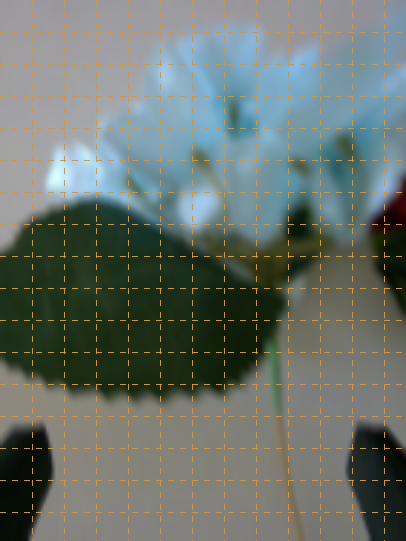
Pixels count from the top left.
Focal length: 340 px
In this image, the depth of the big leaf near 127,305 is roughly four inches.
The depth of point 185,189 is four inches.
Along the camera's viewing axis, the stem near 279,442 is eight inches out.
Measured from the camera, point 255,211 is four inches away.
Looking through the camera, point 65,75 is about eight inches away.
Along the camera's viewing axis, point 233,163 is four inches out.
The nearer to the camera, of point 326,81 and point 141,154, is point 326,81.
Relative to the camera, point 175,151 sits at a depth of four inches.
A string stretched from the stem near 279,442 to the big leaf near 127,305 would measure six inches.
